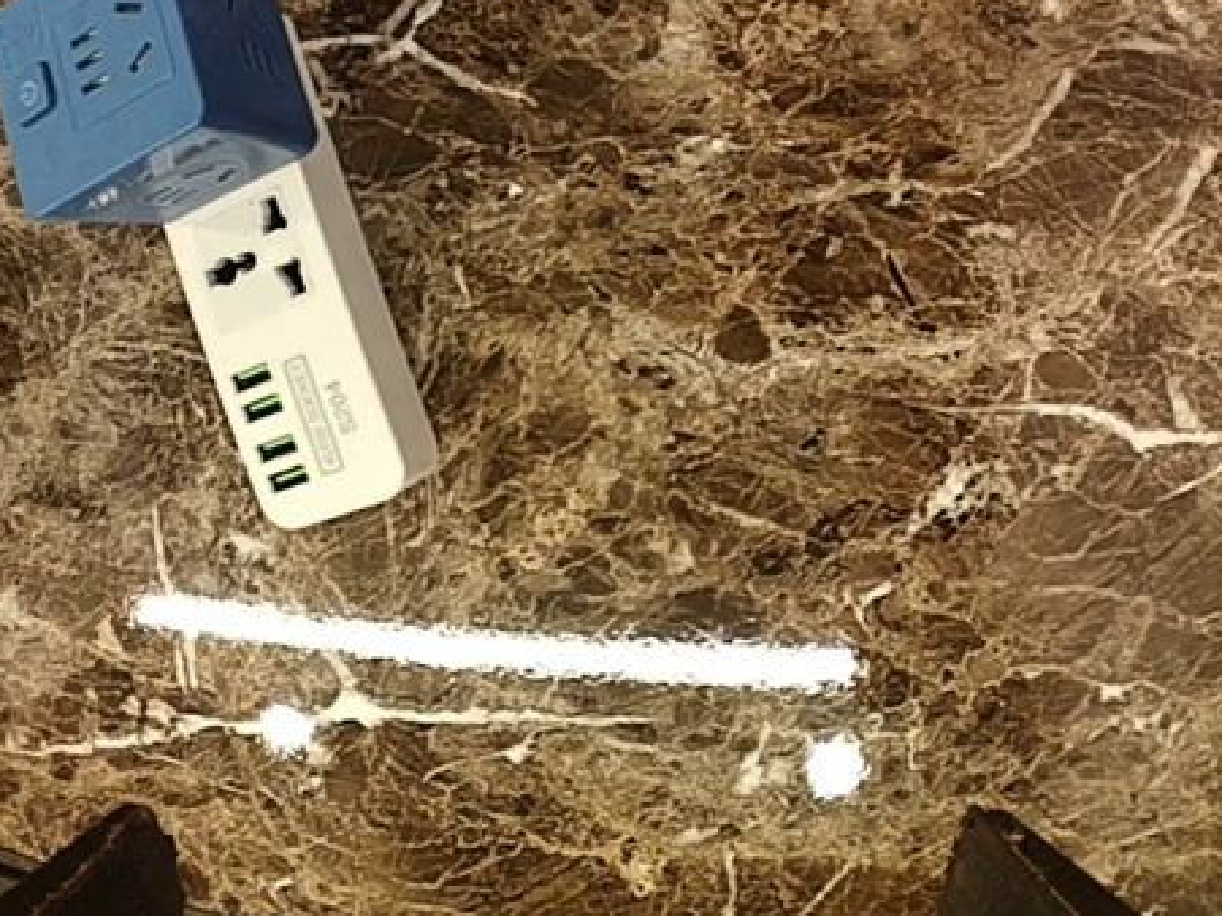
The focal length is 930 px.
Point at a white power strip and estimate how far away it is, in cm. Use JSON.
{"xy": [302, 345], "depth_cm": 25.5}
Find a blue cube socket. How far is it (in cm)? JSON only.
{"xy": [150, 90], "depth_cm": 18.7}
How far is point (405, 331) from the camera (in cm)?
28.1
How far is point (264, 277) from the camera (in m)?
0.255
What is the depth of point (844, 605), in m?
0.271
